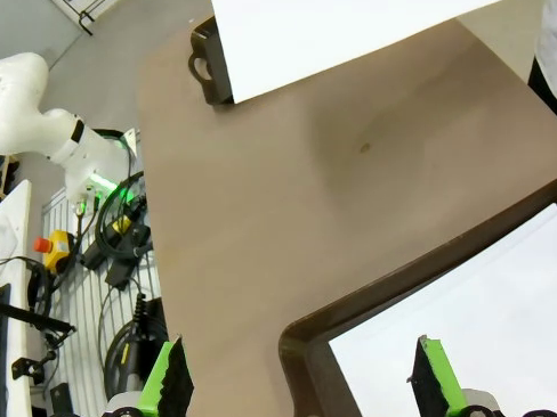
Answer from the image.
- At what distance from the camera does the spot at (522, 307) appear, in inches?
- roughly 14.1 inches
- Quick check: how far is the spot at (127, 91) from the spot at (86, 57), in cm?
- roughly 129.9 centimetres
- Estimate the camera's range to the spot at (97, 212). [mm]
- roughly 927 millimetres
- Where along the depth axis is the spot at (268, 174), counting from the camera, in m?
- roughly 0.593 metres
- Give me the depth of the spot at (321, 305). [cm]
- roughly 46.8 centimetres
